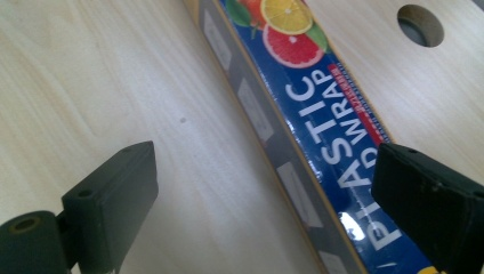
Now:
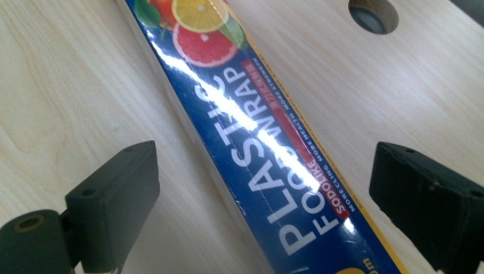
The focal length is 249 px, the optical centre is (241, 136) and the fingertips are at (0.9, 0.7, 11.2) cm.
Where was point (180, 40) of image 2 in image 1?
[270, 40]
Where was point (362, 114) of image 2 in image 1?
[411, 123]
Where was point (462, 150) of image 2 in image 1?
out of view
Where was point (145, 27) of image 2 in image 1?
[236, 26]
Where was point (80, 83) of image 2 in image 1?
[149, 73]
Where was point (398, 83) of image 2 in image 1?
[444, 96]
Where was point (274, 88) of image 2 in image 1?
[357, 92]
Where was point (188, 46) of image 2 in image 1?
[278, 46]
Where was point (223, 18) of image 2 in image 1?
[308, 22]
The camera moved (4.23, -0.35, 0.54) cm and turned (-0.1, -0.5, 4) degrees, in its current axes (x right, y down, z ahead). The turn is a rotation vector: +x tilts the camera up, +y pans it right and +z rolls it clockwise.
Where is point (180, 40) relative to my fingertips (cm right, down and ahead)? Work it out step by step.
In image 1: (270, 40)
Lens distortion: small
Without the rotation = (270, 40) rotated by (0.1, 0.5, -4) degrees = (265, 38)
Shift in x = 265 - 180 = 85 px
Pixels from centre = 265 - 241 = 24 px
Depth = (focal length * move right - pixels from centre * move ahead) / shift = (249 * 4.23 - 24 * 0.54) / 85 = (1053.27 - 12.96) / 85 = 1040.31 / 85 = 12.2 cm
Right of the camera = (x - centre x) * depth / focal length = (180 - 241) * 12.2 / 249 = -3.0 cm
Down from the camera = (y - centre y) * depth / focal length = (40 - 136) * 12.2 / 249 = -4.7 cm
Offset = (right, down, depth) - fingertips = (-3.0, -4.7, 12.2) - (0.9, 0.7, 11.2) = (-3.9, -5.4, 1.0) cm
Between the fingers? no
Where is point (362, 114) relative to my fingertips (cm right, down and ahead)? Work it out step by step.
In image 1: (411, 123)
Lens distortion: small
Without the rotation = (411, 123) rotated by (0.1, 0.5, -4) degrees = (413, 111)
Shift in x = 413 - 362 = 51 px
Pixels from centre = 413 - 241 = 172 px
Depth = (focal length * move right - pixels from centre * move ahead) / shift = (249 * 4.23 - 172 * 0.54) / 51 = (1053.27 - 92.88) / 51 = 960.39 / 51 = 18.8 cm
Right of the camera = (x - centre x) * depth / focal length = (362 - 241) * 18.8 / 249 = 9.1 cm
Down from the camera = (y - centre y) * depth / focal length = (114 - 136) * 18.8 / 249 = -1.7 cm
Offset = (right, down, depth) - fingertips = (9.1, -1.7, 18.8) - (0.9, 0.7, 11.2) = (8.2, -2.4, 7.6) cm
Between the fingers? no
